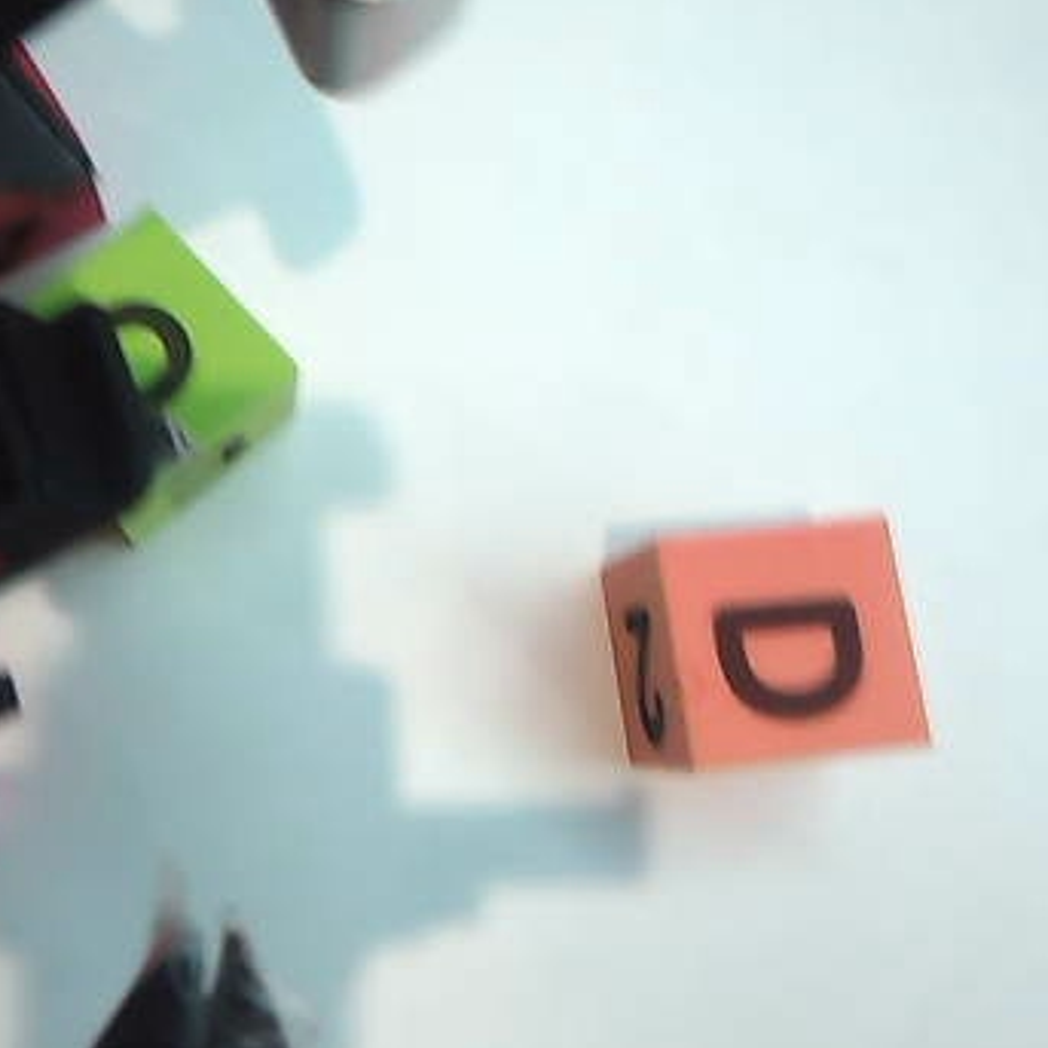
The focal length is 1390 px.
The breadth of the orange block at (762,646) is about 7 centimetres.
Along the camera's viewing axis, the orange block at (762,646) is 29 centimetres out.
